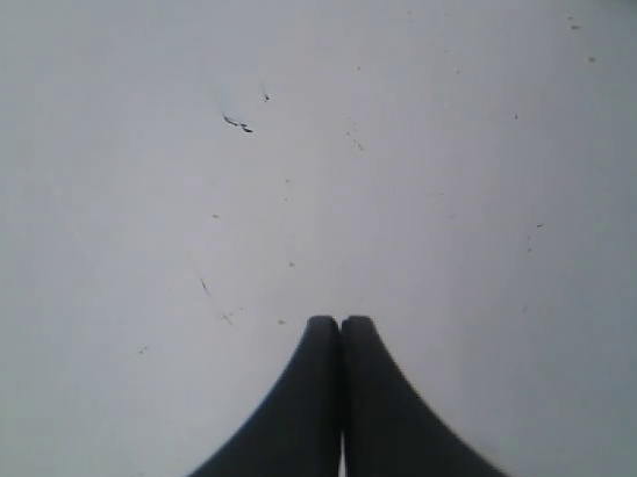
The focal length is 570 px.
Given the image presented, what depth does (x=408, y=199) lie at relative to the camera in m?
0.229

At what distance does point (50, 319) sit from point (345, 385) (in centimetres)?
18.8

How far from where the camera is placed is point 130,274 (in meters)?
0.238

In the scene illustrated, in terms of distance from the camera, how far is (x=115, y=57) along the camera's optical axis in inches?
9.81

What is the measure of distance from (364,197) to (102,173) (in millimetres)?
111

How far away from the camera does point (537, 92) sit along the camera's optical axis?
8.97 inches

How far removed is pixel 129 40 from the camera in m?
0.249

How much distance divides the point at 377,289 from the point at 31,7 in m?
0.198

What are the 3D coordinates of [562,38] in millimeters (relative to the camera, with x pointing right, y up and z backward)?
(99, 81, -229)

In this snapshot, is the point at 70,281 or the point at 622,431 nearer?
the point at 622,431

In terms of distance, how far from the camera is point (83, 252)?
0.792 ft

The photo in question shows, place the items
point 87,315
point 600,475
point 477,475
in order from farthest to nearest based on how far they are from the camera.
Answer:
point 87,315
point 600,475
point 477,475

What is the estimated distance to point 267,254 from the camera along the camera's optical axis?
0.765 feet

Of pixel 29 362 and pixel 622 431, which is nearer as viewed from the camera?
pixel 622 431

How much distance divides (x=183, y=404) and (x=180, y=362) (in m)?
0.016

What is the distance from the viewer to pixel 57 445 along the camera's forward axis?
0.235 meters

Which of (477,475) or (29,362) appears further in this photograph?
(29,362)

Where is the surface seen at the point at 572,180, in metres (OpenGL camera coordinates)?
(0.100, 0.023, -0.223)

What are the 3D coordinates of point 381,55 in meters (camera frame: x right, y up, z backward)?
(0.027, 0.077, -0.236)

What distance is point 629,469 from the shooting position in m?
0.211

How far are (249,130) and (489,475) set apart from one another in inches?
7.62

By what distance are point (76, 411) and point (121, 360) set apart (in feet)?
0.086

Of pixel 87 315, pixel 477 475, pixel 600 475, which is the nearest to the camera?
pixel 477 475
